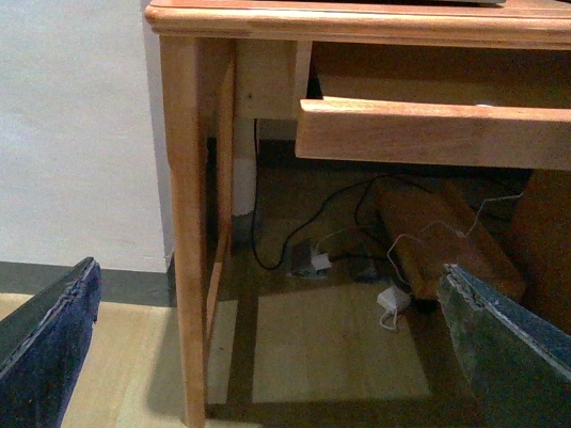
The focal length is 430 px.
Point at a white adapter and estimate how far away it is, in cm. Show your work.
Pixel: (394, 299)
Edge pixels: (385, 291), (404, 309)
Size in pixels = √((404 − 385)² + (309 − 291)²) = 26 px
True size ≈ 5.8 cm
Distance from the camera = focal length × true size ÷ size in pixels = 430 × 5.8 ÷ 26 = 95.9 cm
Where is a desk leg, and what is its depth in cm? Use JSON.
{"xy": [194, 63], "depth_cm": 41.4}
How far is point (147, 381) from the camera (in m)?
0.84
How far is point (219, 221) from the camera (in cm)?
106.2
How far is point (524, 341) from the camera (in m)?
0.07
